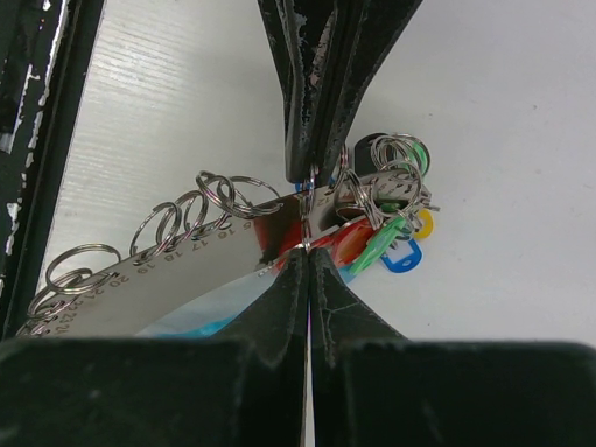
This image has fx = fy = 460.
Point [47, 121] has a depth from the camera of 0.22 m.
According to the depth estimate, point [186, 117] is 0.24 m from the camera.
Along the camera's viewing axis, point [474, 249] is 0.29 m out.
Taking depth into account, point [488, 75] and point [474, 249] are 0.11 m apart.
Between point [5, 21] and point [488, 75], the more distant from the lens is point [488, 75].
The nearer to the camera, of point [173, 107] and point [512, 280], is point [173, 107].
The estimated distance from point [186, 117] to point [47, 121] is 0.06 m.
